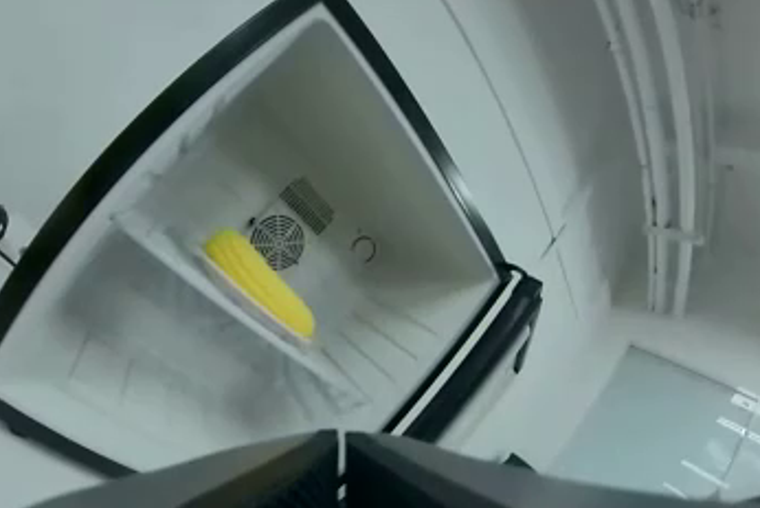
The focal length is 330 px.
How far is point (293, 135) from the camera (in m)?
0.43
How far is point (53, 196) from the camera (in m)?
0.54
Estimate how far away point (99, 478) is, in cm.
23.6
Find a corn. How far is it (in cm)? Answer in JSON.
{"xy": [260, 286], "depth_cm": 33.7}
